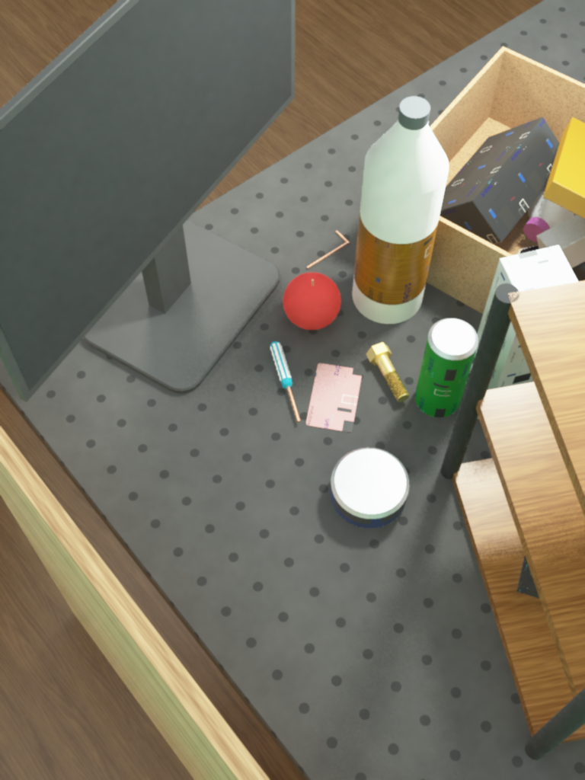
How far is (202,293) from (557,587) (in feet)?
1.895

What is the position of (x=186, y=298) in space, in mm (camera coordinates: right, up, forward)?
(-131, 113, 1206)

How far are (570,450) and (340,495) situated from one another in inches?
14.02

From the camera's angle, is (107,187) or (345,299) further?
(345,299)

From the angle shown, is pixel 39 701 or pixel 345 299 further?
pixel 39 701

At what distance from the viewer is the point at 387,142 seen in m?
0.987

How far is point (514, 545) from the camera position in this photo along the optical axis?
103.9 centimetres

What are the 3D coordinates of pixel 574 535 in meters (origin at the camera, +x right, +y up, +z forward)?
(0.252, -0.130, 0.871)

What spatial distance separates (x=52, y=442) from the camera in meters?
1.116

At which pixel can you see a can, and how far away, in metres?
(369, 487), 1.050 metres

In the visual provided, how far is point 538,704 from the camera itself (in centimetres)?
95.5

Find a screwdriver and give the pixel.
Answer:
(283, 372)

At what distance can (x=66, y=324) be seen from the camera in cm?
97.8

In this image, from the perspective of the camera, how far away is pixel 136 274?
41.73 inches

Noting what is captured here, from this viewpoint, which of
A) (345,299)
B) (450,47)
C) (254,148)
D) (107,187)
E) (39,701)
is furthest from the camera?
(450,47)

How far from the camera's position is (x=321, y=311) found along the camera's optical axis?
114.9 centimetres

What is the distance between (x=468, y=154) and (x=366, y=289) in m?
0.313

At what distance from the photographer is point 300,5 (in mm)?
2922

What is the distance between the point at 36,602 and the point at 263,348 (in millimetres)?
1061
